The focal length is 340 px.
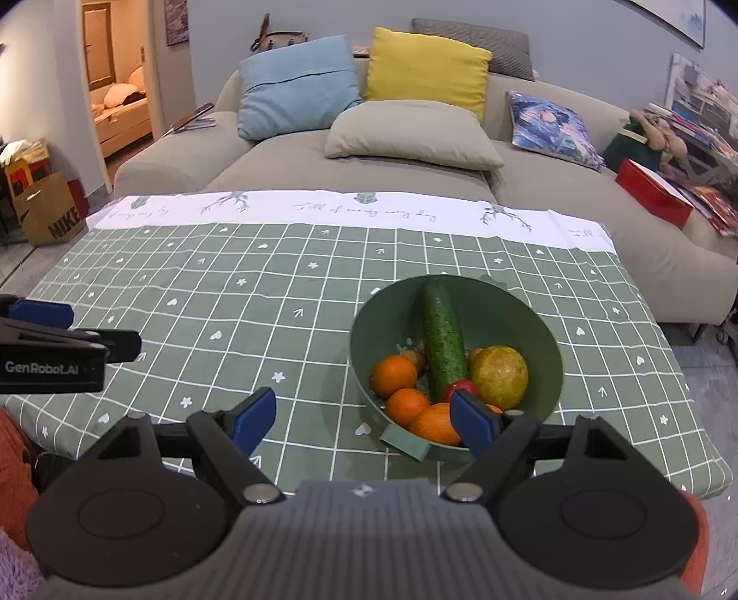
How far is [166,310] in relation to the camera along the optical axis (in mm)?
429

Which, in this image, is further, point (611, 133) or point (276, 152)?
point (611, 133)

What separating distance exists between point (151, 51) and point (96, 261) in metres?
2.693

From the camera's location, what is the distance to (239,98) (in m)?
1.112

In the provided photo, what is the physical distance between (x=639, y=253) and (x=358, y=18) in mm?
1377

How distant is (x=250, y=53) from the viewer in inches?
45.86

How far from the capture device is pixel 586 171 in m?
0.905

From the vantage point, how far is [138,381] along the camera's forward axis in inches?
13.45

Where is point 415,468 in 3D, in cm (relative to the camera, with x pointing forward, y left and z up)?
(28.7, -4.6, -14.1)

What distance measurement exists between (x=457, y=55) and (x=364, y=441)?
1266 mm

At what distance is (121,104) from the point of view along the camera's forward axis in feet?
9.657

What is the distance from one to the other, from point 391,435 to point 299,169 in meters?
0.727

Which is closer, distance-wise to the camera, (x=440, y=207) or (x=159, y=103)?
(x=440, y=207)

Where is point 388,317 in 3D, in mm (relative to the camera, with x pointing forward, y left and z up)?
(353, -24, -6)

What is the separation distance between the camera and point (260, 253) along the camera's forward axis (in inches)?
20.75

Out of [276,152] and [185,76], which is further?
[185,76]

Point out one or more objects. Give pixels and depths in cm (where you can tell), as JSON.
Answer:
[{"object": "red box", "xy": [653, 189]}, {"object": "yellow-green round fruit", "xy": [501, 376], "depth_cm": 29.2}, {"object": "green bowl", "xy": [531, 323], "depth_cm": 32.2}, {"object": "green checked tablecloth", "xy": [231, 300], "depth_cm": 44.4}, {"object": "beige sofa", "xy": [323, 171], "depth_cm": 77.3}, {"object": "cucumber", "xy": [443, 342], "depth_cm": 31.9}]

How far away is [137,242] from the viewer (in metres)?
0.564
